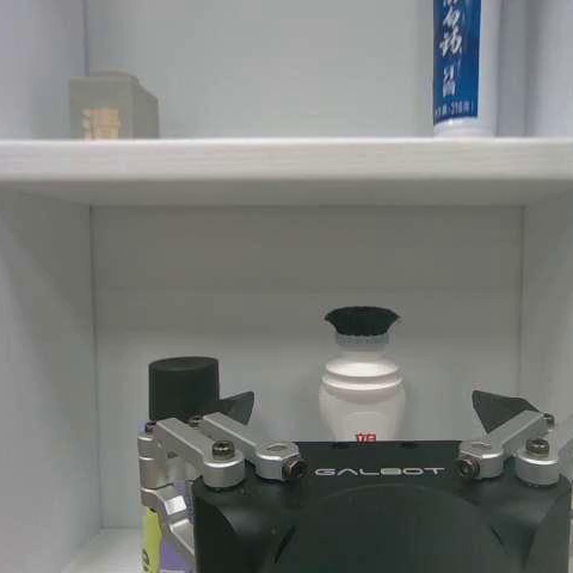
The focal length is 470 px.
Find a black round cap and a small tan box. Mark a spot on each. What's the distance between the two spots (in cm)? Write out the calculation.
Black round cap: at (180, 399), depth ≈ 22.6 cm
Small tan box: at (112, 109), depth ≈ 22.0 cm
Difference in the image plane ≈ 14.2 cm
Depth difference = 22.6 − 22.0 = 0.6 cm
Total distance = √(difference in the image plane² + depth difference²) = √(14.2² + 0.6²) = 14.2 cm
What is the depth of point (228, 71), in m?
0.276
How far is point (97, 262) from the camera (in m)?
0.290
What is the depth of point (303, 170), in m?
0.197
